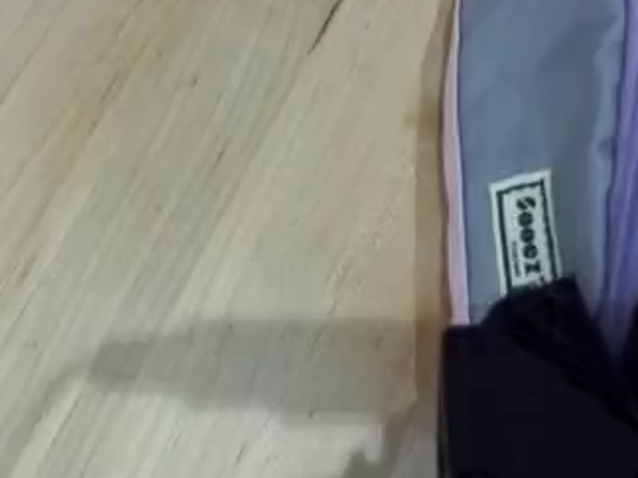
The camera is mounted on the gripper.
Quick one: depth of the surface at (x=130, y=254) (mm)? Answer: 269 mm.
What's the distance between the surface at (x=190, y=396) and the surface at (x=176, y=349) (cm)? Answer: 1.7 cm.
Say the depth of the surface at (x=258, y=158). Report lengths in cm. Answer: 27.6 cm.
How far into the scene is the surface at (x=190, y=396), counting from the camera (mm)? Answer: 256 mm.
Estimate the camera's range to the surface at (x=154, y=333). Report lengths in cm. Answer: 26.2 cm.
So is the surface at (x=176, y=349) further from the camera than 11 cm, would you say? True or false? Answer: True.
